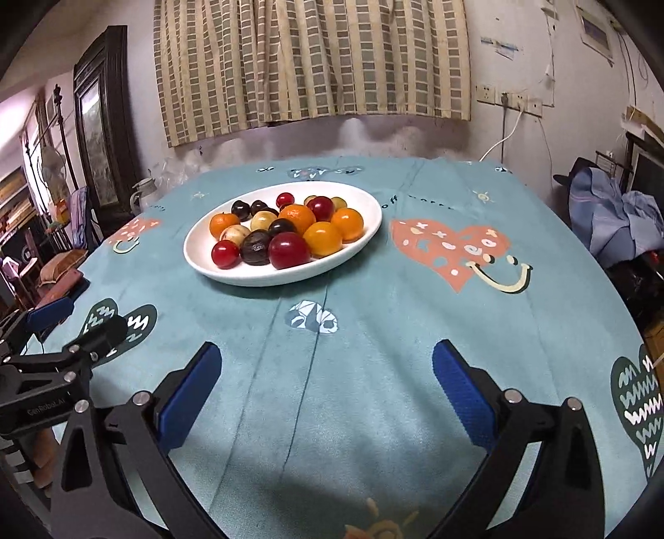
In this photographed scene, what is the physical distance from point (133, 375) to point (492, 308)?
33.5 cm

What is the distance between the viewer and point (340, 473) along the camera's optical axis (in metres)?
0.11

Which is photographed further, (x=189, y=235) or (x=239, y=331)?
(x=189, y=235)

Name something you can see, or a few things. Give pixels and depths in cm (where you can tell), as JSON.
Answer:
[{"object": "teal cloth", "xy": [415, 332], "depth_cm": 18.7}, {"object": "brown leather case", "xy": [58, 286]}, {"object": "white oval plate", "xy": [365, 232]}]

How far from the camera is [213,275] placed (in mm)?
223

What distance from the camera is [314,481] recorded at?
4.36 inches

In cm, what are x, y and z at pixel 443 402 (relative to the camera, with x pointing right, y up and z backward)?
(7.5, -8.6, -13.8)

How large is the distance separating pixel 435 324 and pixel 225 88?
122.3 centimetres

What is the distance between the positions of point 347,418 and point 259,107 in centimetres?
103.0

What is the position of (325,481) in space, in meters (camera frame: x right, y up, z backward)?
(-0.002, -0.122, -0.110)

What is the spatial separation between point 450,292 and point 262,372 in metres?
0.17

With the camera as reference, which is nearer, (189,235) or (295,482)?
(295,482)

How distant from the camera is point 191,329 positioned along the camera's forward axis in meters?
0.21

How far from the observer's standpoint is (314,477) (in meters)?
0.11

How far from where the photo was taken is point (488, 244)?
25.9 cm

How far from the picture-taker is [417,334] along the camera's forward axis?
7.31 inches

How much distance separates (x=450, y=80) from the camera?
2.159ft

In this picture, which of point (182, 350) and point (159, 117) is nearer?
point (182, 350)
